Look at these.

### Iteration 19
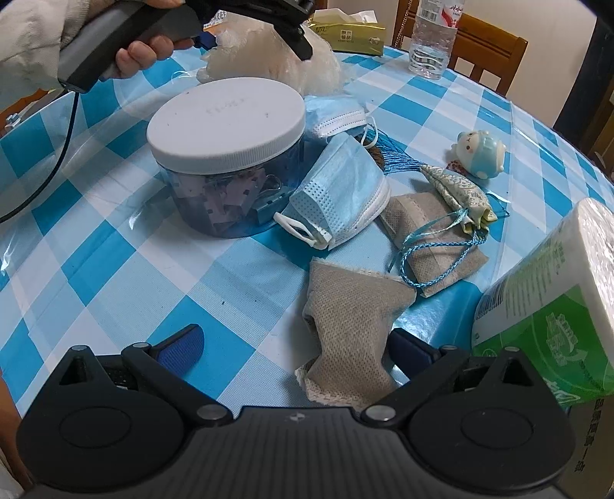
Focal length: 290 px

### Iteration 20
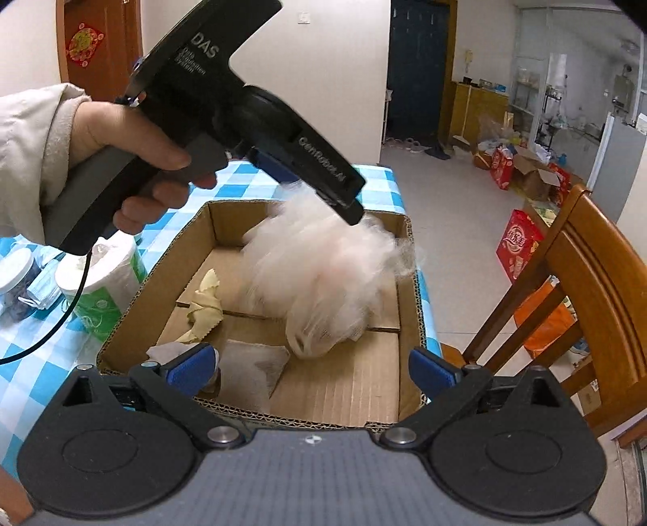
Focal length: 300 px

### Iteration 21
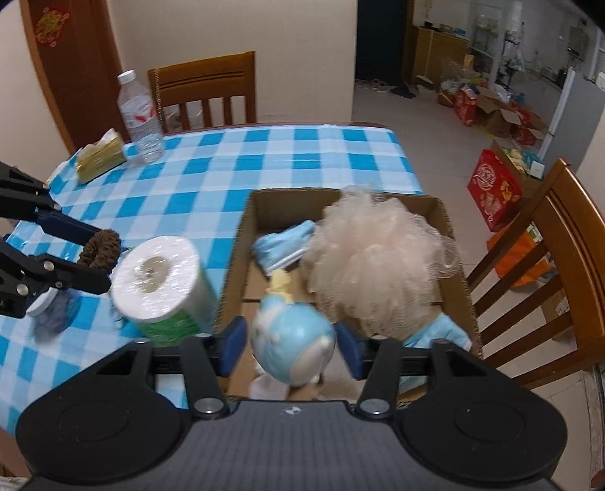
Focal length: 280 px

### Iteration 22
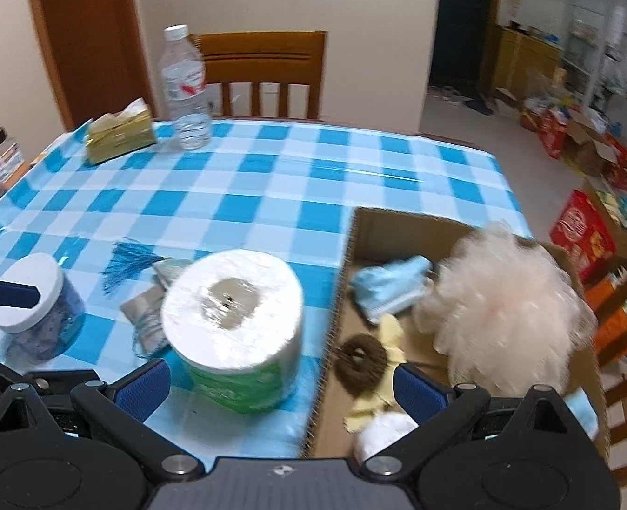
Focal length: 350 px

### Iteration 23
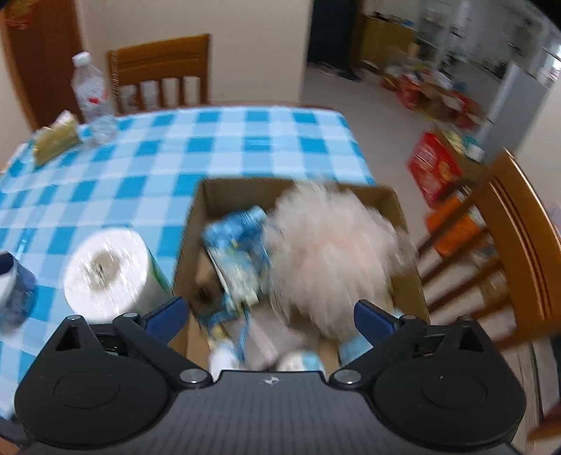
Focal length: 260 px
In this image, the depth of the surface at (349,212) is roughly 22.9 cm.
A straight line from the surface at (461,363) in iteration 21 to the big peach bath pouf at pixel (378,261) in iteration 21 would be 16.3 cm long.
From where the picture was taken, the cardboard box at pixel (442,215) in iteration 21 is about 32.0 cm away.
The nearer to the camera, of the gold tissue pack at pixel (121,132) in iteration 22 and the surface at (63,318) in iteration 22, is the surface at (63,318) in iteration 22.
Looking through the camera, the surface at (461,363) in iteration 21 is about 7.6 cm away.
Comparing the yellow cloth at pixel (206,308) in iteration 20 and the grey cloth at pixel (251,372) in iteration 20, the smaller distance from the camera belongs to the grey cloth.
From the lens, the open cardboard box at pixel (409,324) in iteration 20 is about 25.7 cm away.
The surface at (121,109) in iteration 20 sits 11.1 cm from the camera.
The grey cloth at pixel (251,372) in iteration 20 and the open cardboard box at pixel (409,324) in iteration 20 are 14.4 cm apart.
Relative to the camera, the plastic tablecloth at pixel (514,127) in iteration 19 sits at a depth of 30.6 cm.
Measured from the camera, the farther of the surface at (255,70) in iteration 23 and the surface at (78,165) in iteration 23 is the surface at (255,70) in iteration 23.
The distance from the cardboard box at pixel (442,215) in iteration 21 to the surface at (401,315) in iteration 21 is 16.0 cm.
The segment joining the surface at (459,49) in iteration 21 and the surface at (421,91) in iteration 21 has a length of 87.5 cm.
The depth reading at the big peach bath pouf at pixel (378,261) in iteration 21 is 23.4 cm.
